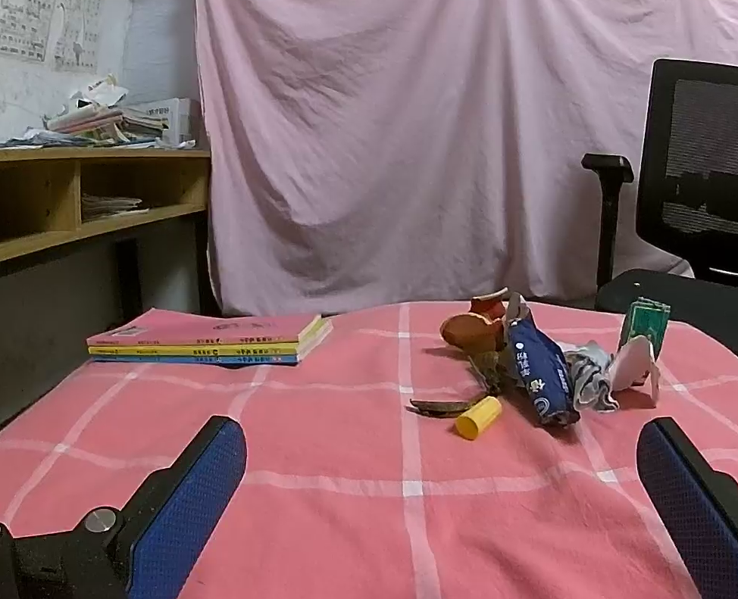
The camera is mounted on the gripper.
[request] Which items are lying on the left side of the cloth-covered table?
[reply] A stack of thin books
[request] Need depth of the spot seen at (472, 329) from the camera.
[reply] Around 354 millimetres.
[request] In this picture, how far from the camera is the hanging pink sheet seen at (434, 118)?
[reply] Around 1086 millimetres.
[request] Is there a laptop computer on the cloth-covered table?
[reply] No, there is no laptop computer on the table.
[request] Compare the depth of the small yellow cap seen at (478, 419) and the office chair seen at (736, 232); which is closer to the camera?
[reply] The small yellow cap.
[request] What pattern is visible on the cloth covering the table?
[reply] White crossing lines forming a check
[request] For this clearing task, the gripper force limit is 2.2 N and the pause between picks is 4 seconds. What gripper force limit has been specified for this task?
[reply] The specified gripper force limit is 2.2 N.
